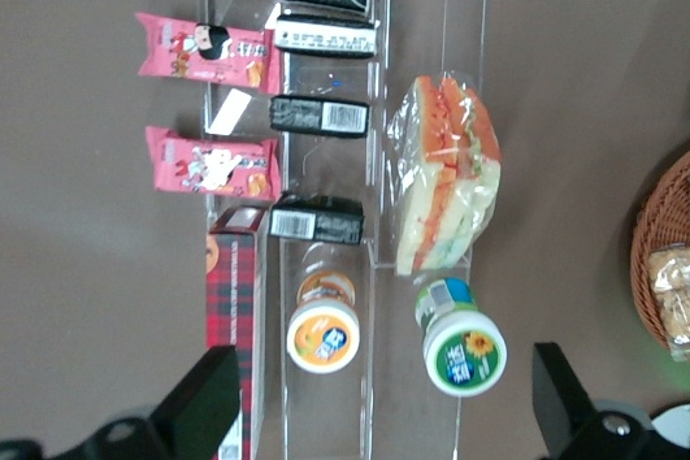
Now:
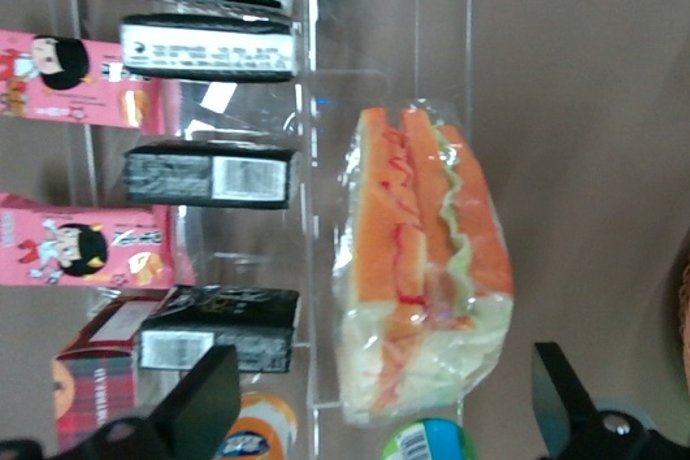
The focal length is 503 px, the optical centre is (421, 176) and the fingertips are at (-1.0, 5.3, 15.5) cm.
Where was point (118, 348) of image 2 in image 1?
[245, 230]
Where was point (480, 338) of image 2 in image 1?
[484, 191]
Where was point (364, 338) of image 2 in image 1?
[426, 183]
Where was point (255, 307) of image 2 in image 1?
[338, 204]
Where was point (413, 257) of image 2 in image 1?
[451, 147]
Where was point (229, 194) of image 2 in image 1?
[331, 126]
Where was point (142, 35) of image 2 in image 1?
[287, 27]
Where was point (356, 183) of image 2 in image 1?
[418, 115]
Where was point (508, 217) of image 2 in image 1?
[505, 171]
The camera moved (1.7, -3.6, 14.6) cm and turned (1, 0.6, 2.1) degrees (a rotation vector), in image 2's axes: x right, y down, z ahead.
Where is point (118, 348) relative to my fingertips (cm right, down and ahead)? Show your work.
Same point in image 1: (245, 230)
Lens distortion: small
With the camera's turn undone = (245, 230) rotated by (-1, -0.6, -2.1) degrees = (241, 246)
Parallax in x = 241 - 118 = 123 px
Pixels from centre = 241 - 421 = -180 px
Depth = (focal length * move right - pixels from centre * move ahead) / parallax = (503 * 1.7 - (-180) * 14.6) / 123 = (855.1 - (-2628)) / 123 = 3483.1 / 123 = 28.3 cm
Right of the camera: about -17.3 cm
Down from the camera: about 9.9 cm
From the fingertips = (right, down, depth) - fingertips = (-17.3, 9.9, 28.3) - (-1.0, 5.3, 15.5) = (-16.3, 4.6, 12.8) cm
Would closing now pinch that exact spot? no
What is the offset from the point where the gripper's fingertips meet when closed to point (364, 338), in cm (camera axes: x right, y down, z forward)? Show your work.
Same point in image 1: (426, 183)
Lens distortion: small
With the camera's turn undone = (426, 183) rotated by (-1, -0.6, -2.1) degrees = (421, 192)
Parallax in y = 192 - 338 = -146 px
Pixels from centre = 192 - 176 = 16 px
Depth = (focal length * move down - pixels from centre * move ahead) / parallax = (503 * (-3.6) - 16 * 14.6) / (-146) = (-1810.8 - 233.6) / (-146) = -2044.4 / (-146) = 14.0 cm
Right of the camera = (x - centre x) * depth / focal length = (364 - 421) * 14.0 / 503 = -1.6 cm
Down from the camera = (y - centre y) * depth / focal length = (338 - 176) * 14.0 / 503 = 4.5 cm
From the fingertips = (right, down, depth) - fingertips = (-1.6, 4.5, 14.0) - (-1.0, 5.3, 15.5) = (-0.6, -0.8, -1.5) cm
Would closing now pinch that exact spot? yes
